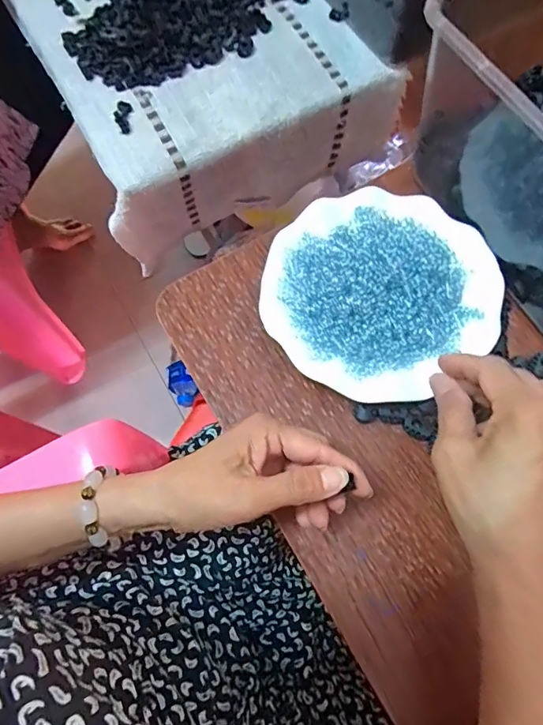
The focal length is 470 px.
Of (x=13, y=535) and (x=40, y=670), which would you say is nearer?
(x=40, y=670)

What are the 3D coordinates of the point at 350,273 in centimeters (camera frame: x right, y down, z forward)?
(6.1, -6.8, 35.8)

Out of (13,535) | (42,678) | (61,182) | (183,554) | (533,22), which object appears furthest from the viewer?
(61,182)

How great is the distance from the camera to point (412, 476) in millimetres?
352

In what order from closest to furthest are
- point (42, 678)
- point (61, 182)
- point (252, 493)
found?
point (42, 678)
point (252, 493)
point (61, 182)

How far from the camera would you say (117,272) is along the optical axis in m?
1.105

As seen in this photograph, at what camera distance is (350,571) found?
1.083 feet

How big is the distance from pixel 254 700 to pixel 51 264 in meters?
0.917

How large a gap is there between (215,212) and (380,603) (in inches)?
18.39

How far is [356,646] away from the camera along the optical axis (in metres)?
0.317

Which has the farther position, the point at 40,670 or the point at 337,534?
the point at 337,534

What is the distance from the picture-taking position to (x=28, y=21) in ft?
1.809

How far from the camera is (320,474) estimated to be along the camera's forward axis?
0.285m

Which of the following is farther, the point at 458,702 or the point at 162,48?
the point at 162,48

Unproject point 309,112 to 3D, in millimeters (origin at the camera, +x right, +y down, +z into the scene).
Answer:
(41, -269, 505)

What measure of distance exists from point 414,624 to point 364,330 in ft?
0.677

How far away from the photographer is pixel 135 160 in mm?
483

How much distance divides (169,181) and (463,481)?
0.402m

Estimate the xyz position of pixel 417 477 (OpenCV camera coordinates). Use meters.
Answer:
(0.109, 0.086, 0.350)

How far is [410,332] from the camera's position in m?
0.359

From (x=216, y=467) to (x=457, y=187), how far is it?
0.303 meters

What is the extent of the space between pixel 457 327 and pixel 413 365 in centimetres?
4.7

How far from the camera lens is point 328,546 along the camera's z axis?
13.20 inches
